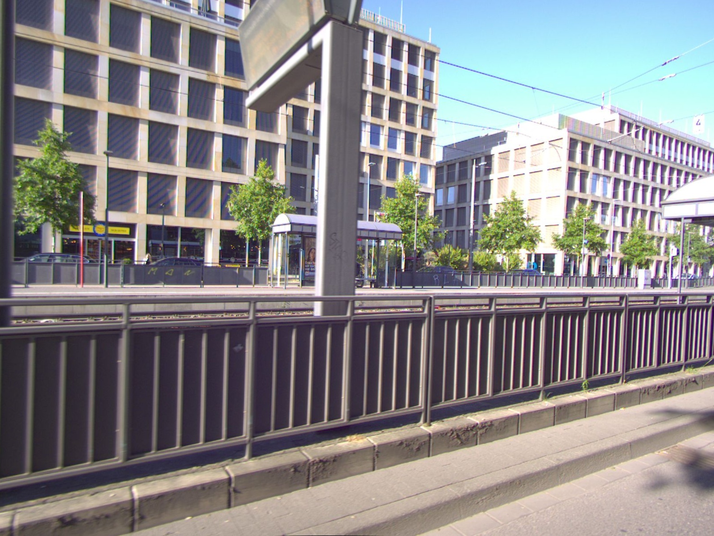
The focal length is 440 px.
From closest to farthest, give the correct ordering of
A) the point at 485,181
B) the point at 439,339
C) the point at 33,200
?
1. the point at 439,339
2. the point at 33,200
3. the point at 485,181

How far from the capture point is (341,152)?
122 inches

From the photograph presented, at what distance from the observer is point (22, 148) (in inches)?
1088

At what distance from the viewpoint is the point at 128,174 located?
103ft

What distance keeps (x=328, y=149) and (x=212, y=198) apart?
1337 inches

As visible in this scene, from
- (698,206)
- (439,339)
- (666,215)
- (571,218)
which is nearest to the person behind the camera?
(439,339)

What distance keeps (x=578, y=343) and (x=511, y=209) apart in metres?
41.8

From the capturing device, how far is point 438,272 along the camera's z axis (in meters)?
24.1

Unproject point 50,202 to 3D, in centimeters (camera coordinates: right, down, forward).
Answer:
(-1703, -350, 2347)

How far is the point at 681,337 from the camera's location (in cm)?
589

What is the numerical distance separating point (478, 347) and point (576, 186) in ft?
217

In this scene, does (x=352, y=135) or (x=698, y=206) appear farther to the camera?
(x=698, y=206)

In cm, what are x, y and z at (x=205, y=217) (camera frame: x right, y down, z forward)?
(-1206, -388, 3438)

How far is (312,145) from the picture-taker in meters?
3.02

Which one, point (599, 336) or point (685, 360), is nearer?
point (599, 336)

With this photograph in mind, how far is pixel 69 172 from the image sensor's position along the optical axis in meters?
22.9

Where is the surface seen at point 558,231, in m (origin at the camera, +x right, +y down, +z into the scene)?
(23.41, -4.14, 52.90)

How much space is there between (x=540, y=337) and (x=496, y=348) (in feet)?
2.04

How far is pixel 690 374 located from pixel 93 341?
7306 mm

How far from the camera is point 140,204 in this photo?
3170 cm

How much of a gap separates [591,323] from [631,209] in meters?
77.9

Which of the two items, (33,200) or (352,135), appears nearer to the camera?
(352,135)

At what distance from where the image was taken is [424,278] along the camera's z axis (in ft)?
77.1
